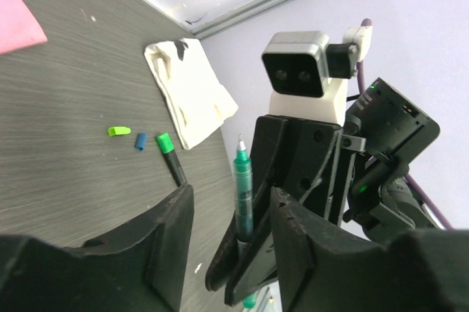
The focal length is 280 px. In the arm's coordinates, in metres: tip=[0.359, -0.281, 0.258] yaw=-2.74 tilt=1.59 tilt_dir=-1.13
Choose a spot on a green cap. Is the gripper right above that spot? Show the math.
Green cap: at (165, 144)
Spot straight below the gripper: (230, 191)
Offset right in the image ≈ 0.155 m, after correcting for the viewing angle (in raw pixels, the point is left of the landing spot)
Offset up in the image ≈ 0.272 m
Image right, in the arm's axes = (cos(yaw), sin(yaw)) = (cos(-2.74), sin(-2.74)) = (-0.920, -0.391)
Image up, in the arm's axes = (-sin(yaw), cos(yaw)) = (0.391, -0.920)
Move = offset right * image right + offset up * image up = 0.155 * (-0.920, -0.391) + 0.272 * (0.391, -0.920) = (-0.036, -0.311) m
Goal = tip + move = (0.359, -0.281) + (-0.036, -0.311) = (0.323, -0.592) m
Length of the move = sqrt((-0.036)^2 + (-0.311)^2) = 0.313 m
Lined up (within 0.02 m)? 0.313 >= 0.02, so no
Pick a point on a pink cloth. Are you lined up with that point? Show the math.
Pink cloth: at (0, 29)
Spot straight below the gripper: (230, 191)
Offset right in the image ≈ -0.108 m
Offset up in the image ≈ 0.204 m
Image right, in the arm's axes = (cos(yaw), sin(yaw)) = (cos(-2.74), sin(-2.74)) = (-0.920, -0.391)
Image up, in the arm's axes = (-sin(yaw), cos(yaw)) = (0.391, -0.920)
Move = offset right * image right + offset up * image up = -0.108 * (-0.920, -0.391) + 0.204 * (0.391, -0.920) = (0.179, -0.145) m
Goal = tip + move = (0.359, -0.281) + (0.179, -0.145) = (0.538, -0.426) m
Length of the move = sqrt(0.179^2 + (-0.145)^2) = 0.230 m
Lined up (within 0.02 m)? 0.230 >= 0.02, so no
